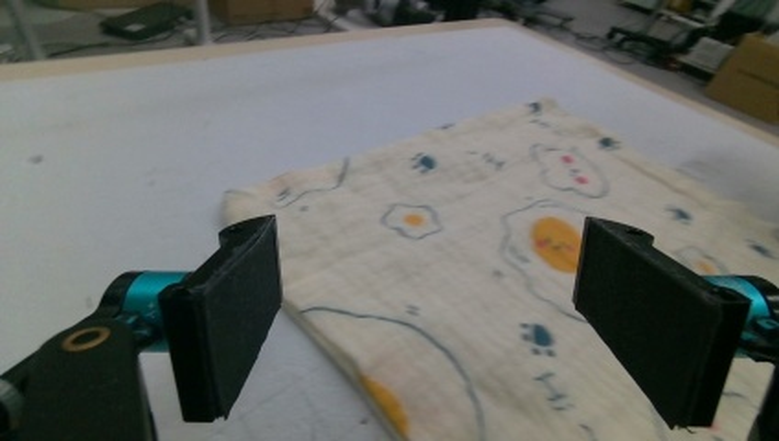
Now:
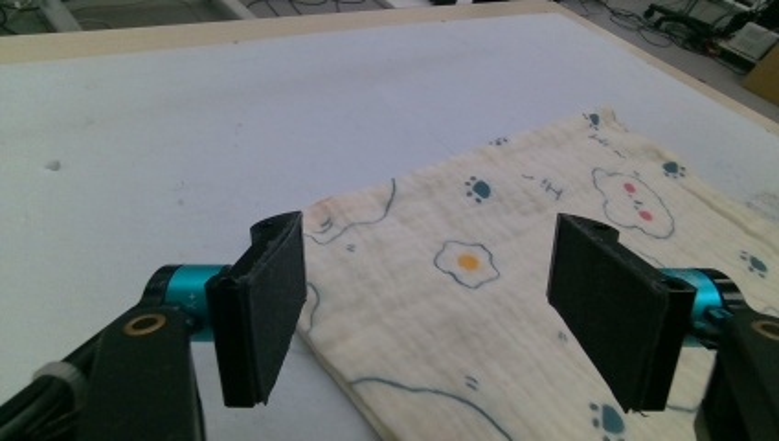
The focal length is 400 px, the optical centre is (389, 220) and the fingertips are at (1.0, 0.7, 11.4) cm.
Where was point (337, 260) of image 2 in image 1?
[291, 218]
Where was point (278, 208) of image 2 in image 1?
[241, 185]
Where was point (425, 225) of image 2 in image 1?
[374, 192]
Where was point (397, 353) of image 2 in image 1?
[345, 289]
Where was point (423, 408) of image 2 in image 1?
[367, 329]
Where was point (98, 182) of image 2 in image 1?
[76, 171]
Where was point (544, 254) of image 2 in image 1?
[485, 212]
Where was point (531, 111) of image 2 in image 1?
[477, 102]
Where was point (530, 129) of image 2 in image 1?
[475, 116]
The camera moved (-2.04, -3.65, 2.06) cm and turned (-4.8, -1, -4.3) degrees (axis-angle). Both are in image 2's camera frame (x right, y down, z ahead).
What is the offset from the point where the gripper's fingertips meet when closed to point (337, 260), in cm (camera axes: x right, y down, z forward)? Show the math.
Same point in image 1: (291, 218)
Lens distortion: small
Without the rotation = (291, 218) rotated by (4.8, 1, 4.3) degrees = (300, 177)
Shift in y = 177 - 260 = -83 px
Pixels from centre = 177 - 220 = -43 px
Depth = (focal length · move down - pixels from centre · move ahead) / shift = (400 · (-3.65) - (-43) · 2.06) / (-83) = (-1460 - (-88.58)) / (-83) = -1371.42 / (-83) = 16.5 cm
Right of the camera = (x - centre x) · depth / focal length = (337 - 389) · 16.5 / 400 = -2.1 cm
Down from the camera = (y - centre y) · depth / focal length = (260 - 220) · 16.5 / 400 = 1.6 cm
Offset = (right, down, depth) - fingertips = (-2.1, 1.6, 16.5) - (1.0, 0.7, 11.4) = (-3.1, 0.9, 5.1) cm
Is that point where the fingertips would close? no
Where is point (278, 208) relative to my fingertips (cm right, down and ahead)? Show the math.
Same point in image 1: (241, 185)
Lens distortion: small
Without the rotation = (241, 185) rotated by (4.8, 1, 4.3) degrees = (251, 140)
Shift in y = 140 - 208 = -68 px
Pixels from centre = 140 - 220 = -80 px
Depth = (focal length · move down - pixels from centre · move ahead) / shift = (400 · (-3.65) - (-80) · 2.06) / (-68) = (-1460 - (-164.8)) / (-68) = -1295.2 / (-68) = 19.0 cm
Right of the camera = (x - centre x) · depth / focal length = (278 - 389) · 19.0 / 400 = -5.3 cm
Down from the camera = (y - centre y) · depth / focal length = (208 - 220) · 19.0 / 400 = -0.6 cm
Offset = (right, down, depth) - fingertips = (-5.3, -0.6, 19.0) - (1.0, 0.7, 11.4) = (-6.3, -1.3, 7.6) cm
Is that point where the fingertips would close? no
